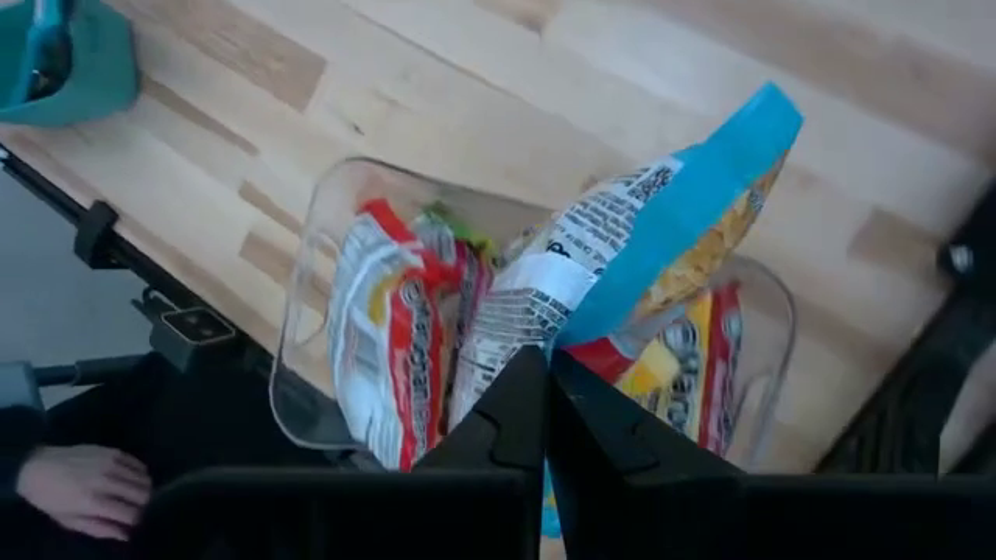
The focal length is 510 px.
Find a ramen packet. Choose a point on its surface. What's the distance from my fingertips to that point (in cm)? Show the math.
Where the fingertips would meet: at (547, 370), depth ≈ 10.9 cm
Ramen packet: at (413, 274), depth ≈ 24.4 cm
Ahead = object depth − fingertip depth = 24.4 − 10.9 = 13.5 cm
Right of the fingertips ≈ -5.2 cm
Down from the fingertips ≈ -2.3 cm
Total distance = √(ahead² + right² + down²) = √(13.5² + (-5.2)² + (-2.3)²) = 14.6 cm
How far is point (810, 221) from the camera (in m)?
0.31
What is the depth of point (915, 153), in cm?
29.2
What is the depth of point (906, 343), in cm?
29.8
